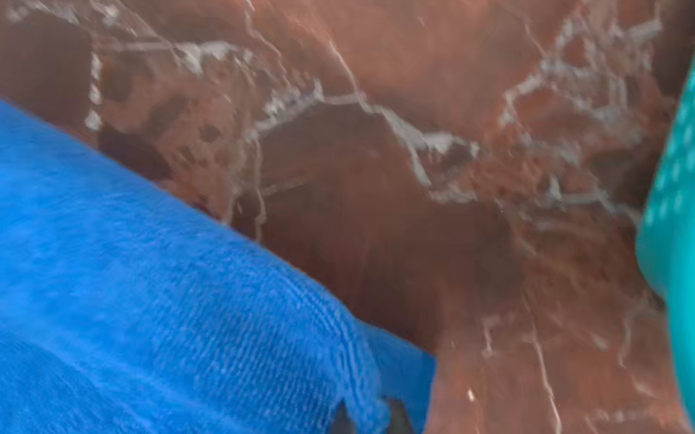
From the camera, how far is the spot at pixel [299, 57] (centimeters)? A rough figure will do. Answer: Roughly 18 centimeters from the viewpoint.
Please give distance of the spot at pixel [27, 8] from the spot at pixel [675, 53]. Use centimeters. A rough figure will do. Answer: Somewhere around 25 centimeters.
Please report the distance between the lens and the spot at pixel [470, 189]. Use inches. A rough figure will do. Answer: Estimated at 7 inches.
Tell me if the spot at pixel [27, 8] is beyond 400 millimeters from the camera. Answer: Nope
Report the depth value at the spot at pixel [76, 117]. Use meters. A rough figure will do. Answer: 0.19 meters, roughly.
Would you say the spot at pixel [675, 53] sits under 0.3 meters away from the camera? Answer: Yep
